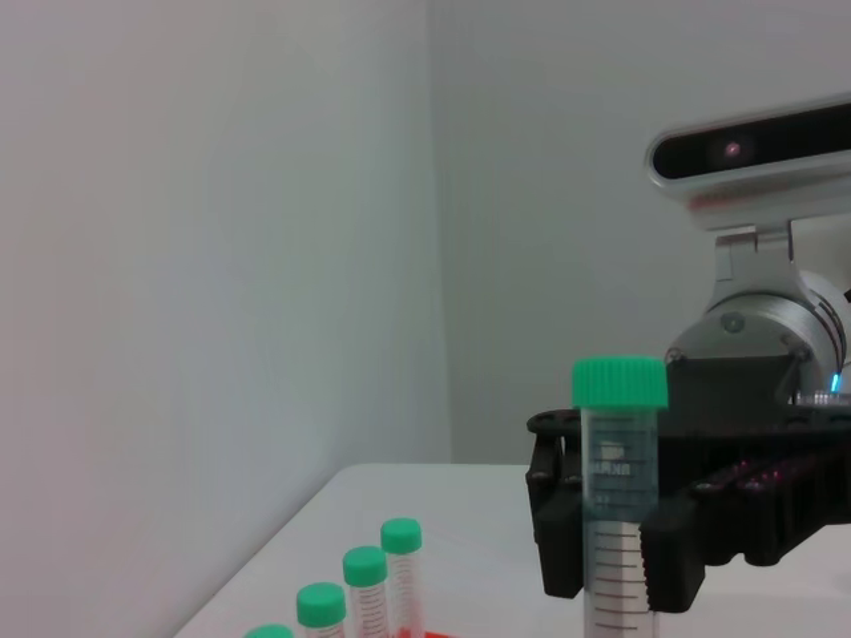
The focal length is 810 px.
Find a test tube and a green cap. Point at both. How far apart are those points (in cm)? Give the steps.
Test tube: at (364, 564), depth ≈ 41.1 cm
Green cap: at (321, 601), depth ≈ 36.6 cm
Difference in the image plane ≈ 1.7 cm
Depth difference = 41.1 - 36.6 = 4.5 cm
Distance = sqrt(difference in the image plane^2 + depth difference^2) = sqrt(1.7^2 + 4.5^2) = 4.8 cm
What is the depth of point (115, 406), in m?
0.500
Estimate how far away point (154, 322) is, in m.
0.539
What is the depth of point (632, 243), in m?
1.071
